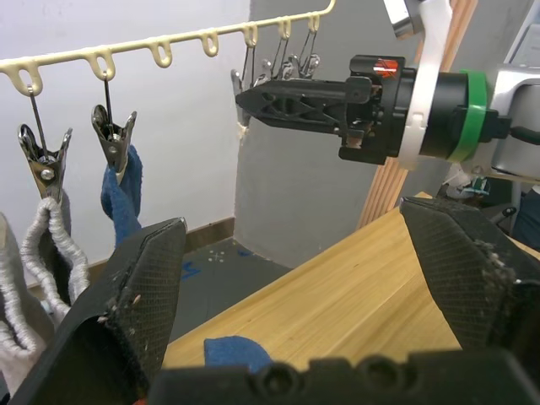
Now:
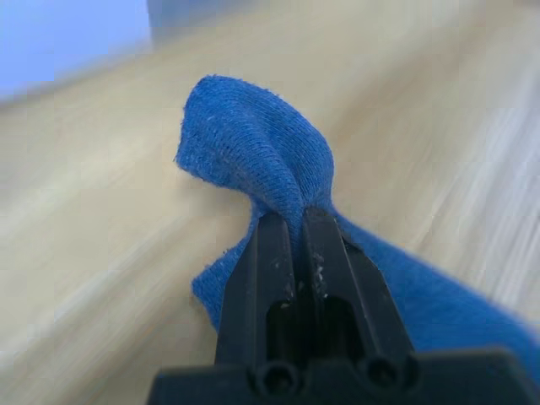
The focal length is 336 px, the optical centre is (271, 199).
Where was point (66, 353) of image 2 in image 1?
out of view
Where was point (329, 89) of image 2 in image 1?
[362, 307]
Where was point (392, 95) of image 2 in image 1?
[398, 312]
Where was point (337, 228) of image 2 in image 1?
on the gripper
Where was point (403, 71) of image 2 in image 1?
[405, 295]
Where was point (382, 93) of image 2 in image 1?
[392, 310]
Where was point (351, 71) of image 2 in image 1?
[375, 295]
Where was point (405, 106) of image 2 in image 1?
[405, 319]
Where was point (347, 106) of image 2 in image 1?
[372, 319]
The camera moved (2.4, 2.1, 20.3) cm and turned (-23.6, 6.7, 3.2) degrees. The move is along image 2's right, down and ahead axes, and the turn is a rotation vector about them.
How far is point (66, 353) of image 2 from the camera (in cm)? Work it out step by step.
Match in image 1: out of view, so can't triangulate
Depth by eye ≈ 10.7 cm
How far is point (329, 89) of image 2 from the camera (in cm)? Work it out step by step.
Match in image 1: (362, 307)
Lens distortion: small
Without the rotation = (362, 307) rotated by (23.6, -6.7, -3.2) degrees = (319, 160)
Shift in y = 160 - 89 = 71 px
Pixels from centre = 160 - 199 = -39 px
Depth = (focal length · move down - pixels from centre · move ahead) / shift = (336 · 2.1 - (-39) · 20.3) / 71 = (705.6 - (-791.7)) / 71 = 1497.3 / 71 = 21.1 cm
